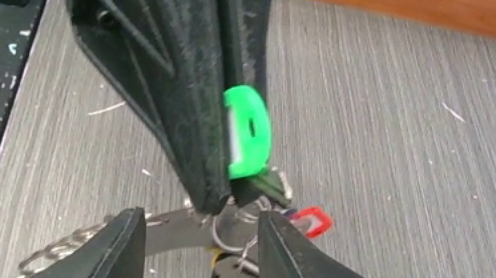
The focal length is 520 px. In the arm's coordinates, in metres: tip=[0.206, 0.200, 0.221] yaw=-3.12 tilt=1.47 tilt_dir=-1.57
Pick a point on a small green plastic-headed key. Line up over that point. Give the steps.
Small green plastic-headed key: at (245, 131)
Where the gripper would land: (200, 221)
Error right in the image: about 0.007 m
Error up in the image: about 0.008 m
Image right, in the arm's axes = (cos(yaw), sin(yaw)) = (cos(-3.12), sin(-3.12)) = (-1.000, -0.022)
Image up, in the arm's axes = (-sin(yaw), cos(yaw)) = (0.022, -1.000)
Move = error right * image right + error up * image up = 0.007 * (-1.000, -0.022) + 0.008 * (0.022, -1.000) = (-0.007, -0.008) m
New position = tip + move = (0.206, 0.200) + (-0.007, -0.008) = (0.199, 0.192) m
Length of the move = sqrt((-0.007)^2 + (-0.008)^2) = 0.011 m
Lined up before moving (within 0.02 m)? 0.011 < 0.02, so yes
